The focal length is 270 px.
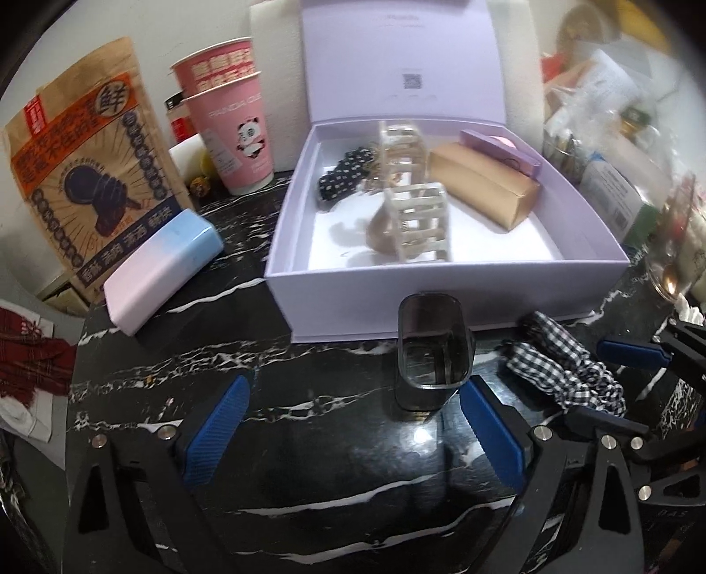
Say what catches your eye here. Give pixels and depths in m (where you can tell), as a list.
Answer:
- open lilac box (360, 298): 0.129 m
- dotted dark scrunchie (344, 176): 0.230 m
- gold carton (486, 186): 0.194 m
- printed paper bag (88, 172)
- pastel blue-pink box (164, 270): 0.178 m
- dark smoky clear case (434, 353)

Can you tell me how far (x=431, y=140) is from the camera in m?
0.26

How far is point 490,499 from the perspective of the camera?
97mm

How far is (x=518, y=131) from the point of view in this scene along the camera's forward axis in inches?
9.40

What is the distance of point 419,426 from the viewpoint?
0.418 feet

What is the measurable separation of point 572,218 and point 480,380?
17.4 cm

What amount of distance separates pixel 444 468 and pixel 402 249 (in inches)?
4.82

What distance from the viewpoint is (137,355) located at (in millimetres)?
166

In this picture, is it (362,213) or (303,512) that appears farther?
(362,213)

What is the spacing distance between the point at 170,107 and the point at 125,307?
38.0 cm

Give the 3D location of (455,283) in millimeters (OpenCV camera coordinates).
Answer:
(49, -7, 121)

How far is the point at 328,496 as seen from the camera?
0.11 m

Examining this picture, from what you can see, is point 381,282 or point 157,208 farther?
point 157,208

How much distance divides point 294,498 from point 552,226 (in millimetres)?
283

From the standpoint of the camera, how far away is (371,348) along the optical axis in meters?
0.16

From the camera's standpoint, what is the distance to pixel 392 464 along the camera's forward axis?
0.12 meters

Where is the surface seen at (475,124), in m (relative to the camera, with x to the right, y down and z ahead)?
(0.140, -0.197, 0.236)
